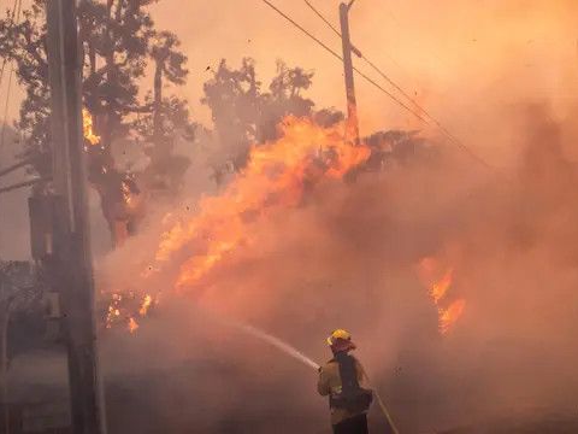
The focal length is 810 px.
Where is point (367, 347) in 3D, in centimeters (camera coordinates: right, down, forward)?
(177, 294, 1817)

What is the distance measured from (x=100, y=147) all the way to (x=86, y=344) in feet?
75.6

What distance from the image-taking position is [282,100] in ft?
164

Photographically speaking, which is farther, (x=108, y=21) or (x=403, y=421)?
(x=108, y=21)

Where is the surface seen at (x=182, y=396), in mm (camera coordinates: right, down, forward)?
(-2044, 3432, 15570)

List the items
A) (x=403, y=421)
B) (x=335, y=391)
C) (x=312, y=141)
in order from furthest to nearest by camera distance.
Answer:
(x=312, y=141)
(x=403, y=421)
(x=335, y=391)

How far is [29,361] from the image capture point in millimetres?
17446

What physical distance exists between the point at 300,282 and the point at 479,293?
19.1ft

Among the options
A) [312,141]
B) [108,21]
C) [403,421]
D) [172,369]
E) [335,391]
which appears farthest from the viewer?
[108,21]

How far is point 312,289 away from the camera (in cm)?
1884

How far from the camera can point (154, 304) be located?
747 inches

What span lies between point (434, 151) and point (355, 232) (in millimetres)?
4104

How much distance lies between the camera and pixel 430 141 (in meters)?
23.2

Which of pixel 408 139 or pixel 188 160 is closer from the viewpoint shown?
pixel 408 139

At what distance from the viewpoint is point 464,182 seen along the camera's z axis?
73.1ft

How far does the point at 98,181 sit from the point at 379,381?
17.6m

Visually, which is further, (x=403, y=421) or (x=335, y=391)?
(x=403, y=421)

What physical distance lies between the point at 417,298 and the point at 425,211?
2530 millimetres

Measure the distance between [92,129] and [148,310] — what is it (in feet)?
45.1

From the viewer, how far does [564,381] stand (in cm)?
1481

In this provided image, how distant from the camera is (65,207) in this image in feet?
29.8

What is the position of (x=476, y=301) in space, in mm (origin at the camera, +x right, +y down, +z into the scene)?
(5065, 2296, 21803)

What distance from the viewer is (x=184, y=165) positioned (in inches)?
1415
